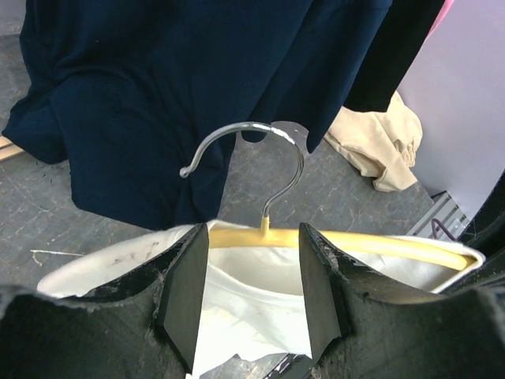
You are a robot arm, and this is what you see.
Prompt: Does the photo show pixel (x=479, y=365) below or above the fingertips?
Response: below

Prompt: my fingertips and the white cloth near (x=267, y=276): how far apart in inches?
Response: 3.2

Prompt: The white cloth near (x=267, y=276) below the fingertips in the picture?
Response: yes

